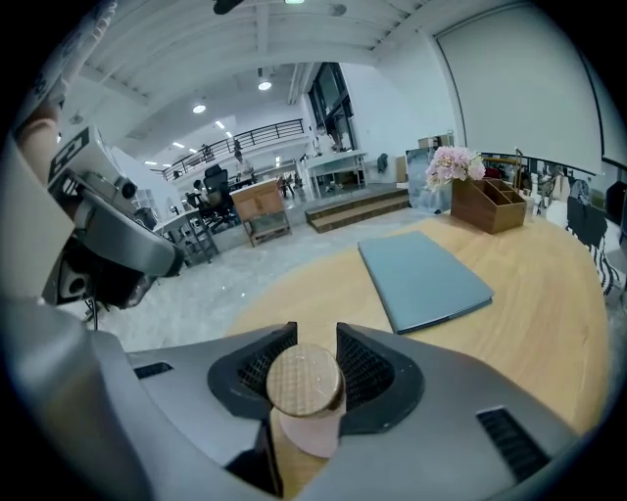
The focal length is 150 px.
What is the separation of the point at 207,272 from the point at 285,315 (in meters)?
2.030

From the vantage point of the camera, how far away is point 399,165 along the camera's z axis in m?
2.308

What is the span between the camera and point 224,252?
2.109 meters

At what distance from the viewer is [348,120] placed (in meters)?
3.554

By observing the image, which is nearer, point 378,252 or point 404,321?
point 404,321

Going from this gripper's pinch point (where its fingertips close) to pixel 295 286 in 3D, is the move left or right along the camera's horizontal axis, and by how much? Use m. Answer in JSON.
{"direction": "left", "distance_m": 0.033}

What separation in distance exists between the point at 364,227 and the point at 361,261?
147.9 cm

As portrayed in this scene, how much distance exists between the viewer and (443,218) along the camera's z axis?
1.154 feet

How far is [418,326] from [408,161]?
226.6 cm

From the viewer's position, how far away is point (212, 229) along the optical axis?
2.150 metres

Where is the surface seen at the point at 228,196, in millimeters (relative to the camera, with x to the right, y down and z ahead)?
(-1616, -999, 2349)

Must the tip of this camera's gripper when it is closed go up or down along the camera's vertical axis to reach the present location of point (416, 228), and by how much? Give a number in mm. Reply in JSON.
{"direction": "up", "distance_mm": 111}

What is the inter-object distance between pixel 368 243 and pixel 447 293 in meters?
0.181

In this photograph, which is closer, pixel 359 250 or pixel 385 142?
pixel 359 250

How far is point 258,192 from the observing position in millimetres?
1677

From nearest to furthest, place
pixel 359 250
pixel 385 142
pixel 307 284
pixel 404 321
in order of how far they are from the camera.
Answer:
pixel 404 321
pixel 307 284
pixel 359 250
pixel 385 142

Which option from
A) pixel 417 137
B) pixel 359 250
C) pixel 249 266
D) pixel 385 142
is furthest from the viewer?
pixel 385 142

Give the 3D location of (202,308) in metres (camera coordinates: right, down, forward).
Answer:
(-1.000, 0.499, 1.038)

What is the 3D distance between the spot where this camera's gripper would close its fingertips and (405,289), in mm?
142

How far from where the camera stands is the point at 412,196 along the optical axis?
178.6 centimetres

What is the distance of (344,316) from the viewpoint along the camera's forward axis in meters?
0.180

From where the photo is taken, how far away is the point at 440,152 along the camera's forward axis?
0.284 meters

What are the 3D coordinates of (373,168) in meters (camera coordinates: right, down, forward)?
(1.205, -1.783, 2.837)

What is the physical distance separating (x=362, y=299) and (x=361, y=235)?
4.461ft

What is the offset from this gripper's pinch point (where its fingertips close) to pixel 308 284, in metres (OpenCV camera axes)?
(-0.010, 0.005, 0.148)

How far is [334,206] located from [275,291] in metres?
1.972
